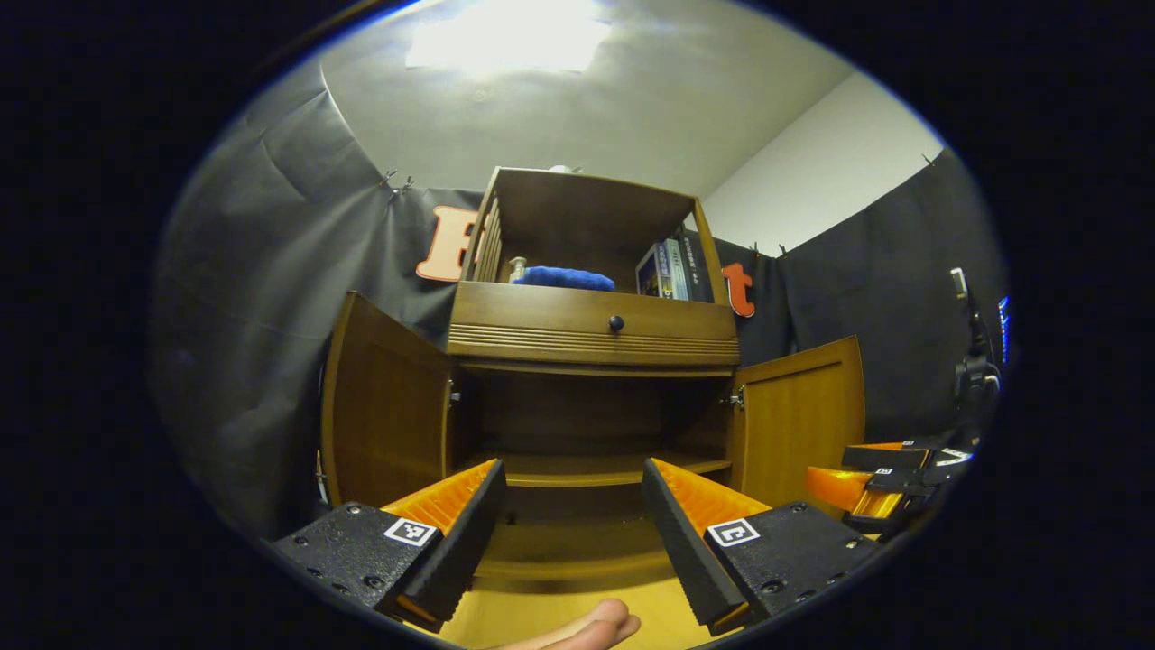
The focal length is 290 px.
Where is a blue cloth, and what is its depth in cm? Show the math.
Position in the image: (543, 276)
Edges: (524, 274), (613, 282)
Size in pixels = sqrt((613 - 524)^2 + (282 - 274)^2) = 89 px
Actual size ≈ 16.7 cm
Depth = focal length * actual size / size in pixels = 290 * 16.7 / 89 = 54.4 cm
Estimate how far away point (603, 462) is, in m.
0.57
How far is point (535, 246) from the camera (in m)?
0.88
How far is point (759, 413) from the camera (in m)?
0.42
